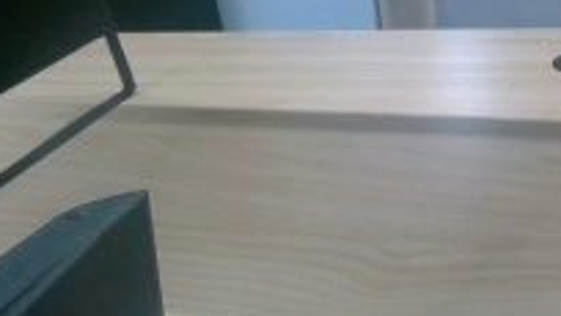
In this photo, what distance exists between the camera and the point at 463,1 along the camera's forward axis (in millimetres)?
1651

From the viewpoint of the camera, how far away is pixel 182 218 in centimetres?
42.9

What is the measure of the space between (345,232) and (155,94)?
0.325 m

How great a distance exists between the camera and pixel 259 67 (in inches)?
25.65

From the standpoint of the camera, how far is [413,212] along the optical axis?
380mm

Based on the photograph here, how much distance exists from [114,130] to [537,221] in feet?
1.271

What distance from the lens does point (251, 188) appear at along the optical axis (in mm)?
446

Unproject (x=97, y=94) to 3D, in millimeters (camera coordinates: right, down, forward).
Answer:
(-184, -65, 662)

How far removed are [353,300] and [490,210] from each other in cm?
11.1

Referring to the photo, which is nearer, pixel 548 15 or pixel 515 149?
pixel 515 149

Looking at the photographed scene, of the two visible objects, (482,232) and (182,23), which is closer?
(482,232)

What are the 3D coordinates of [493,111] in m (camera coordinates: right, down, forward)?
(0.175, -0.039, 0.473)

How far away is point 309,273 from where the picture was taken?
0.351 m

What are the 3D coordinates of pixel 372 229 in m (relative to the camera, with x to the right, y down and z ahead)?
(0.058, 0.045, 0.374)

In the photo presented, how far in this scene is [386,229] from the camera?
37.1 cm

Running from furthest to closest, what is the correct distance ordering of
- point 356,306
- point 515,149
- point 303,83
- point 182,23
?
point 182,23
point 303,83
point 515,149
point 356,306

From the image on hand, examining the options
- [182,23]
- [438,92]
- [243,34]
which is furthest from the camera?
[182,23]

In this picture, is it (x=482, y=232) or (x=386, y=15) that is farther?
(x=386, y=15)

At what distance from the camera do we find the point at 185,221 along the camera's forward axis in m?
0.426

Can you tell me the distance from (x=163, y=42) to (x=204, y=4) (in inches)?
42.85

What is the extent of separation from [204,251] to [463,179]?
178 mm

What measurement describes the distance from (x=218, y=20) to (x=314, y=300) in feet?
5.368

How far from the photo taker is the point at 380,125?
491 mm
